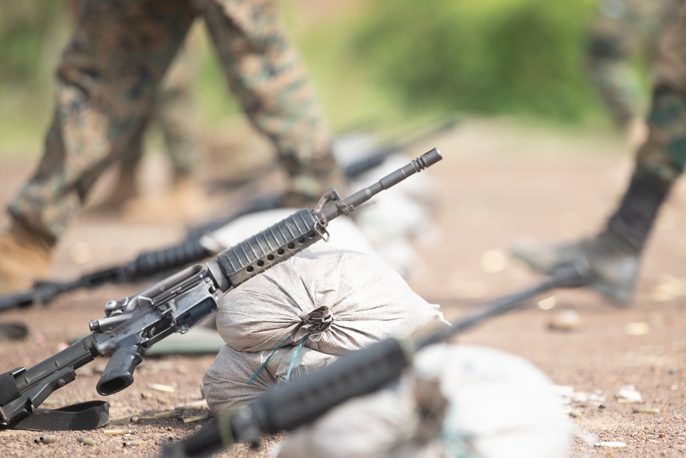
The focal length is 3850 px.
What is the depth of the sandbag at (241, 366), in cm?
594.2
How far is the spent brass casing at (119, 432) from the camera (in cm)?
597.7
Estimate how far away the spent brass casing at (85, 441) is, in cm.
592.9
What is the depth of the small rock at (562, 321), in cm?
676.9
